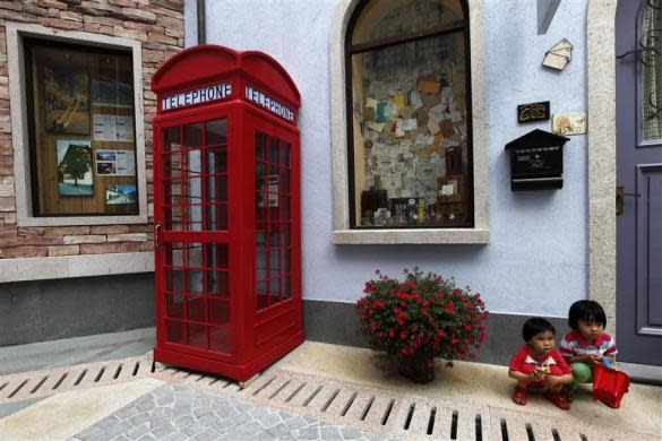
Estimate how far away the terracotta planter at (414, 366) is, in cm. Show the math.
Endpoints: (398, 368), (435, 368)
True span ≈ 32.2 cm
Span in pixels = 435 - 398 = 37 px
Focal length ≈ 340 px
Depth = focal length × true span / span in pixels = 340 × 32.2 / 37 = 295.9 cm
